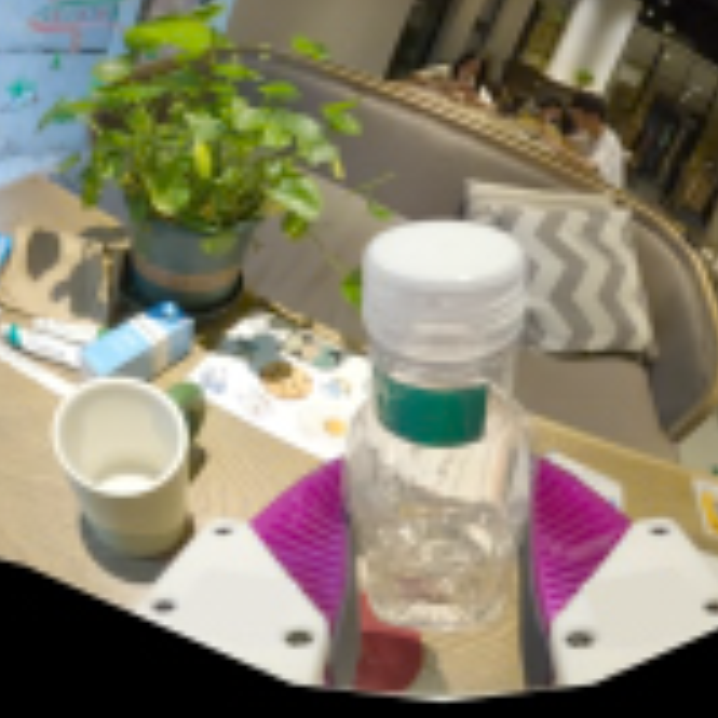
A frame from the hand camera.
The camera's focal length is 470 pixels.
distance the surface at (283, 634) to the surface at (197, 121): 377 millimetres.
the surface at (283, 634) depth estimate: 77 millimetres.
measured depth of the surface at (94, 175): 368 millimetres.
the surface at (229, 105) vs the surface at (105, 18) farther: The surface at (105, 18).
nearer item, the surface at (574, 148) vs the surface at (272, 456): The surface at (272, 456).
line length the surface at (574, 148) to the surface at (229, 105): 2479 millimetres.
